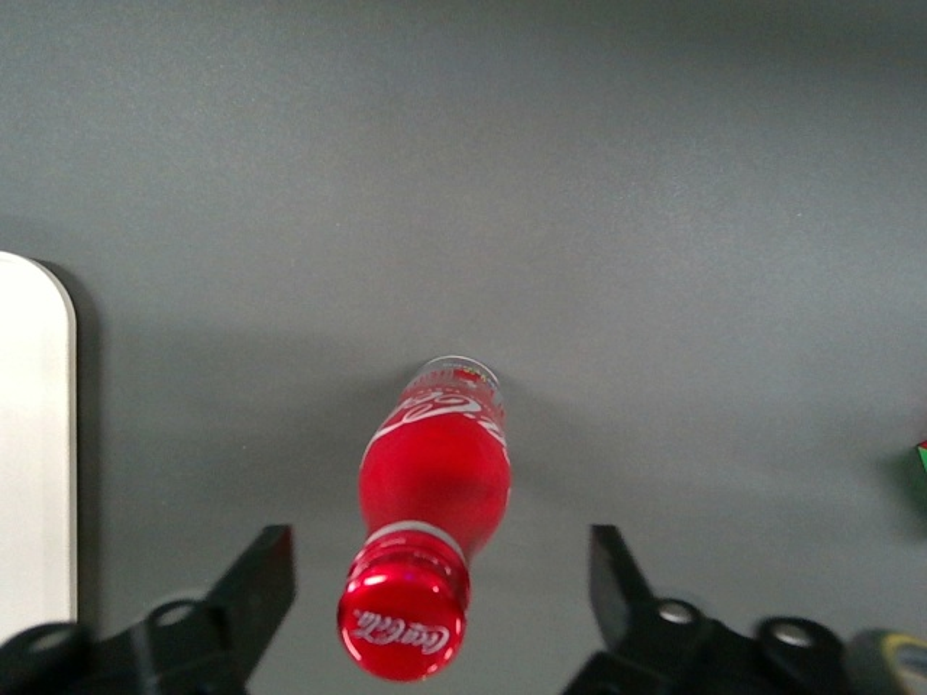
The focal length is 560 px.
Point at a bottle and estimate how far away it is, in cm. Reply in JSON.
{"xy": [432, 537], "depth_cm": 13.1}
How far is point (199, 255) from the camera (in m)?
0.28
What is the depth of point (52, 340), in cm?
27.8
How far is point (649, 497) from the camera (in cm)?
29.6
